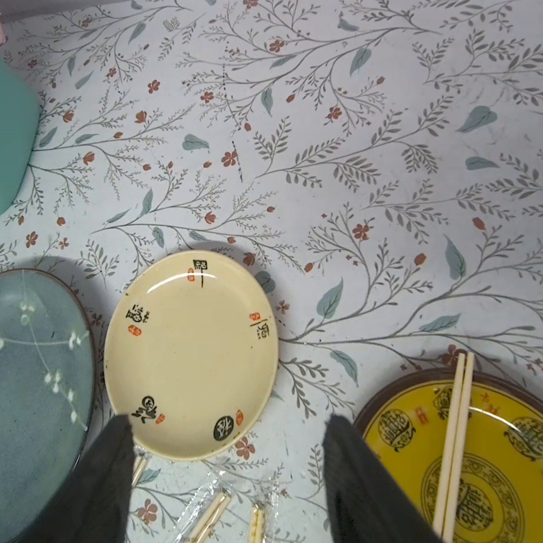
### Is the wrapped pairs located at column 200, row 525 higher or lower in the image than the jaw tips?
lower

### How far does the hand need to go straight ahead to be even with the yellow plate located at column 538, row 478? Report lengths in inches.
about 3.1 inches

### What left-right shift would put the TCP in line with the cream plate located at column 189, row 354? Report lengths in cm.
left by 3.5 centimetres

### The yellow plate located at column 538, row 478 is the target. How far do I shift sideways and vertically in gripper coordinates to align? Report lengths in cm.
right by 18.7 centimetres; down by 14.2 centimetres

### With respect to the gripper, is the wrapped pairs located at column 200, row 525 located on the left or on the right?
left

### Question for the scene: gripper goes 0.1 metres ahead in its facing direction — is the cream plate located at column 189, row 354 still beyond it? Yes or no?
yes

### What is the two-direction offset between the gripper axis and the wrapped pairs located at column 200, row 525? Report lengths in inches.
left by 0.8 inches; down by 8.6 inches

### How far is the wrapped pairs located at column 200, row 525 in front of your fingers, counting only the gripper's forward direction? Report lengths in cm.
about 9.2 centimetres

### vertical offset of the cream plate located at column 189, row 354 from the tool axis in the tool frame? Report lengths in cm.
down by 14.8 centimetres

